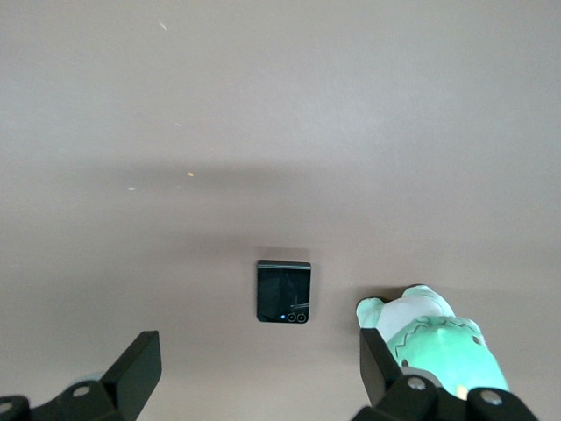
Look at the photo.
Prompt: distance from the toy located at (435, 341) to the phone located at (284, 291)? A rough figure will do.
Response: 20 centimeters

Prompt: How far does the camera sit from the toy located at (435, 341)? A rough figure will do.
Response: 30 centimeters

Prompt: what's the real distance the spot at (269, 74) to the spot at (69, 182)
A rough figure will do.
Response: 29 centimeters

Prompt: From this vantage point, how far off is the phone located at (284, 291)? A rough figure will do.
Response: 45 centimeters

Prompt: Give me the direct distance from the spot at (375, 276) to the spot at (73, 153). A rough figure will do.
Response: 43 centimeters

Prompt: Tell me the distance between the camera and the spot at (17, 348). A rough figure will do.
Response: 49 centimeters

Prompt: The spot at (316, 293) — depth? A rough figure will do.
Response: 46 centimeters

